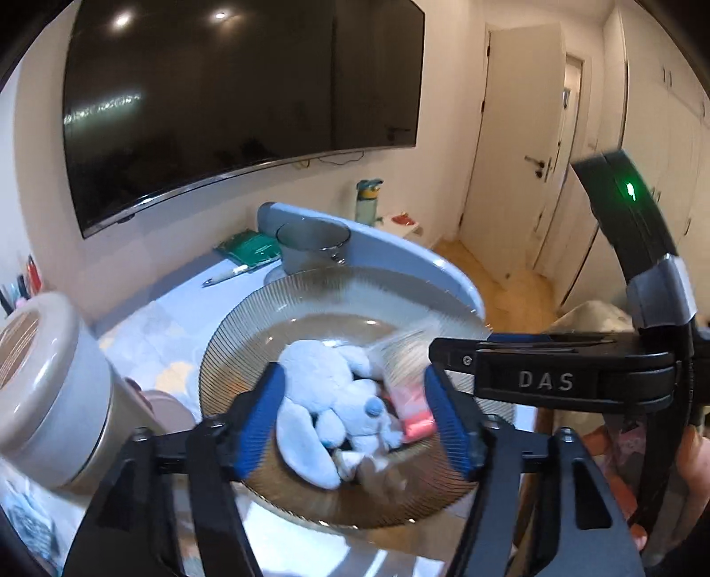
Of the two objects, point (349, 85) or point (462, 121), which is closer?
point (349, 85)

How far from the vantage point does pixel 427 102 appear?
957mm

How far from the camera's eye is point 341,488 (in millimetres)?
167

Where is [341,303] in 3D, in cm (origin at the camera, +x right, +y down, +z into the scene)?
(-1.4, 0.9, 35.3)

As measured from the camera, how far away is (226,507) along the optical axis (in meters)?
0.043

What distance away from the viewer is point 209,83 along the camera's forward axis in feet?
0.777

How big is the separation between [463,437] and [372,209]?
783mm

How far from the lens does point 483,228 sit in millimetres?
1985

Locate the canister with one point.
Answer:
(49, 391)

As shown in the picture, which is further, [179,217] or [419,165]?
[419,165]

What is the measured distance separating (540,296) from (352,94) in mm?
2046

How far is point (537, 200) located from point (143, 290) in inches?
77.17

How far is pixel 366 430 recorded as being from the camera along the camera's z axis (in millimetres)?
207

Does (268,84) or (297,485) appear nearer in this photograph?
(297,485)

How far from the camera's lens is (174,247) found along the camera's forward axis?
0.402 meters

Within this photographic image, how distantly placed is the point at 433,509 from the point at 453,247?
2.365 meters

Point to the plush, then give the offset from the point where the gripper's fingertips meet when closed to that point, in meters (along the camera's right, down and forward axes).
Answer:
[329, 413], offset (-0.019, 0.062, 0.080)

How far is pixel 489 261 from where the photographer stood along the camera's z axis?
1.990m

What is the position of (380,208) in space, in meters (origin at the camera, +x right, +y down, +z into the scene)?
(0.113, -0.343, 1.028)
